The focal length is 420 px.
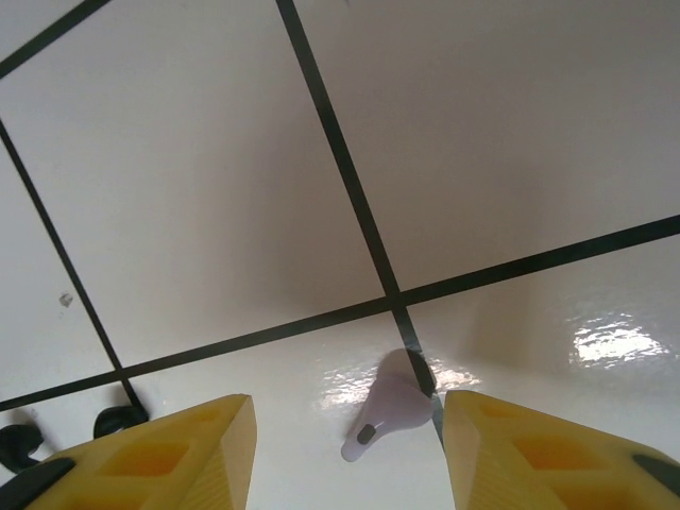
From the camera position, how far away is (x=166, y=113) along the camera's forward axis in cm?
11.2

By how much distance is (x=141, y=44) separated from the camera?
109 millimetres

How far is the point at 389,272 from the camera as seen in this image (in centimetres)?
10.6

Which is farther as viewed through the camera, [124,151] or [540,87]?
[124,151]

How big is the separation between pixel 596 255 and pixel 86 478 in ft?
0.338

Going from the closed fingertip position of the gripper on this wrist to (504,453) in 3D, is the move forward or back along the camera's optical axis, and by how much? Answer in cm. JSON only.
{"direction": "back", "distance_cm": 2.9}

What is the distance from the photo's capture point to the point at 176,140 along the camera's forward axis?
0.113 m

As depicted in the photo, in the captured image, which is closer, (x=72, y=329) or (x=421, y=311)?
(x=421, y=311)

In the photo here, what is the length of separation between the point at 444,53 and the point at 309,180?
4.2 cm

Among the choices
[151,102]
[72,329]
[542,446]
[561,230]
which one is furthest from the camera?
[72,329]

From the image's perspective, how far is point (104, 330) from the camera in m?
0.139

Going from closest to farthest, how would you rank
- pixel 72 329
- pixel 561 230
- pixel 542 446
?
pixel 542 446 → pixel 561 230 → pixel 72 329

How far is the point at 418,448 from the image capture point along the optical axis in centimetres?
11.7

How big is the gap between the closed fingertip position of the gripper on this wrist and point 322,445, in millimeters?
40

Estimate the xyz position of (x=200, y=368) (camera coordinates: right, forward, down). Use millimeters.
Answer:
(-44, 132, 34)

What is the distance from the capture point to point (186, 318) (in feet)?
0.420

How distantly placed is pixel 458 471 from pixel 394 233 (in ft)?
0.176

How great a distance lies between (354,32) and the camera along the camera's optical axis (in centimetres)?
9.4

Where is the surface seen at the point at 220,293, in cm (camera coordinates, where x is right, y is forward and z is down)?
(-3.5, 12.2, 1.0)

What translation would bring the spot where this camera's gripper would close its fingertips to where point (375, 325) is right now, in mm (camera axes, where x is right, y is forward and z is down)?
(7, 18, -17)

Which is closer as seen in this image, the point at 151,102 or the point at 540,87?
the point at 540,87

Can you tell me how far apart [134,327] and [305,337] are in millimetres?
59

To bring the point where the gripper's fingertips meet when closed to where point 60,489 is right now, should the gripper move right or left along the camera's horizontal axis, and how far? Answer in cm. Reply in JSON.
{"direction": "left", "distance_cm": 4.0}

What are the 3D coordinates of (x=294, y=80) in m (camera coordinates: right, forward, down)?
(-0.011, 0.100, -0.043)

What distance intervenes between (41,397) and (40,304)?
0.040m

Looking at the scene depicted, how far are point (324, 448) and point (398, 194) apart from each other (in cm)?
7.9

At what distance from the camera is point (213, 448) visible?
2.65 inches
